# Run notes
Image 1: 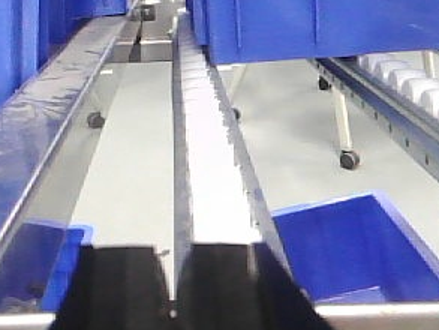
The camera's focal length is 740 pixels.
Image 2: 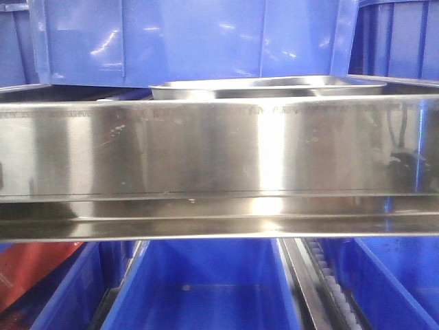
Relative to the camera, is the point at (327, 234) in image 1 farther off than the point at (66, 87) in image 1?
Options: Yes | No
Yes
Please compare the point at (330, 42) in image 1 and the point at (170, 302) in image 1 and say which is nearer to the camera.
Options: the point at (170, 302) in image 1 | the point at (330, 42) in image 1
the point at (170, 302) in image 1
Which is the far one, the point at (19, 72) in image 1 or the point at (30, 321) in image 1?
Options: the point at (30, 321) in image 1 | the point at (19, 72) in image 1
the point at (19, 72) in image 1
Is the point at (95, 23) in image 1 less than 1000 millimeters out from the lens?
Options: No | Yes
Yes
